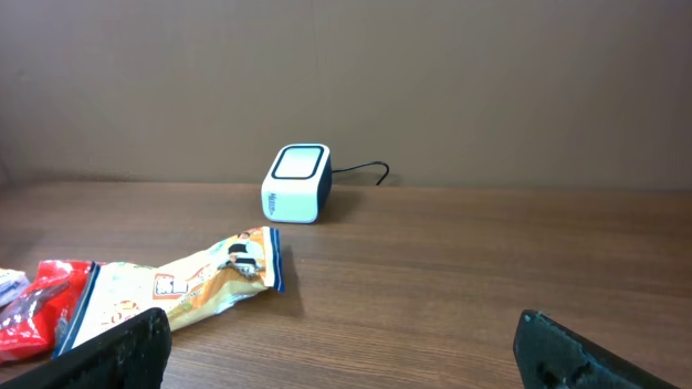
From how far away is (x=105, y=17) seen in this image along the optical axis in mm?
640

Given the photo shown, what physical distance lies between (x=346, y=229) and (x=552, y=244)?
0.857 ft

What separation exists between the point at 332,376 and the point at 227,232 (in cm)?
30.5

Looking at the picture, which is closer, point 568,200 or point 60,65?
point 568,200

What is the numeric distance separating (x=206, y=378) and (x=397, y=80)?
473 mm

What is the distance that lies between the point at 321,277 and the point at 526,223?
0.939 ft

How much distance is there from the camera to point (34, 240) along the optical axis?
565 millimetres

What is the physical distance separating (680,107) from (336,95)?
1.605ft

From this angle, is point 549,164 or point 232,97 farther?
point 232,97

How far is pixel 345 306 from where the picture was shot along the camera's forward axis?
368mm

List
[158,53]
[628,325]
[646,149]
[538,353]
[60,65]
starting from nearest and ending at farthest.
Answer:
[538,353], [628,325], [646,149], [158,53], [60,65]

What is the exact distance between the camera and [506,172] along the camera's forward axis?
0.59 m

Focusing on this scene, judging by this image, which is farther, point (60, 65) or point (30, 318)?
point (60, 65)

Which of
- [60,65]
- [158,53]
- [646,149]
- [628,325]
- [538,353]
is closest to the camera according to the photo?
[538,353]

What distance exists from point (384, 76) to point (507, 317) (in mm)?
393

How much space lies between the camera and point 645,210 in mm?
487

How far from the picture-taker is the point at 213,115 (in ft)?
2.21

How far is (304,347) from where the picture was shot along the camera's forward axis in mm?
324

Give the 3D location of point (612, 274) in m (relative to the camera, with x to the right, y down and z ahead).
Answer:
(0.281, 0.084, 0.377)

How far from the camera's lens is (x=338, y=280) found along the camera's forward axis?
1.341ft

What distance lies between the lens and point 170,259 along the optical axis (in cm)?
48.0

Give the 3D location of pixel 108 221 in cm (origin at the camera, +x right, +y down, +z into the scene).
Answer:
(-40.5, 4.6, 60.4)

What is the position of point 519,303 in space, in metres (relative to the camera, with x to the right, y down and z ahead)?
(0.170, 0.107, 0.351)
